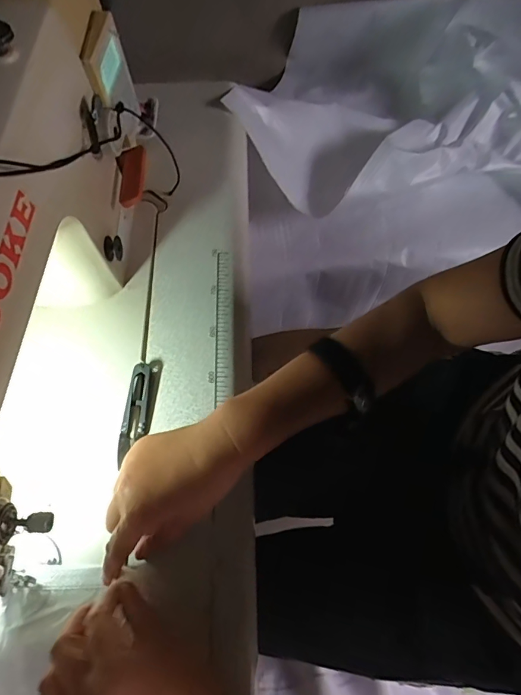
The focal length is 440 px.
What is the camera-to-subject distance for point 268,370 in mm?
1098

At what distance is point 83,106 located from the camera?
0.39 meters

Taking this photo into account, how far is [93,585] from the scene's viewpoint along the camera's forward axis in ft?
1.18

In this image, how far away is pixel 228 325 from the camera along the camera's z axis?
464 mm

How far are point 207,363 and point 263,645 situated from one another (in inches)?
14.40

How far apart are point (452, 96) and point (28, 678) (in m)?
1.14

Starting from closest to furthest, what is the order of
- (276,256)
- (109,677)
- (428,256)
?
(109,677) < (276,256) < (428,256)

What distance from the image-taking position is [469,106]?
0.81 m

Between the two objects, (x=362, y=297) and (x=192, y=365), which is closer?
(x=192, y=365)

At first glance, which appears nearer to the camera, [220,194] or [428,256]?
[220,194]

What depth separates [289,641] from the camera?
52.1 cm

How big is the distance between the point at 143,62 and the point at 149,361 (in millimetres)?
882

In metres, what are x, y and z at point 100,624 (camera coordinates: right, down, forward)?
(-0.104, 0.181, 0.284)

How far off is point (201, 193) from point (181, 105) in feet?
0.51

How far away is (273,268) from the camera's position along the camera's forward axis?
0.72 metres

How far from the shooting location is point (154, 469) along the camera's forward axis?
33.4cm

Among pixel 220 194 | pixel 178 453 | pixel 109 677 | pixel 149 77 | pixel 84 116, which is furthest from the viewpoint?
pixel 149 77

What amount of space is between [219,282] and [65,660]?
1.163 ft

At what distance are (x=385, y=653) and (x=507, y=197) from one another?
77.8cm

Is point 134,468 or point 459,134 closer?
point 134,468

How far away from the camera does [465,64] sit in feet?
2.79

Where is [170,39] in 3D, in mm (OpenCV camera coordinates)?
(-185, -633, 896)

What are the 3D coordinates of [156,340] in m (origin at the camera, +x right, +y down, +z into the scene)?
(-0.109, -0.007, 0.456)
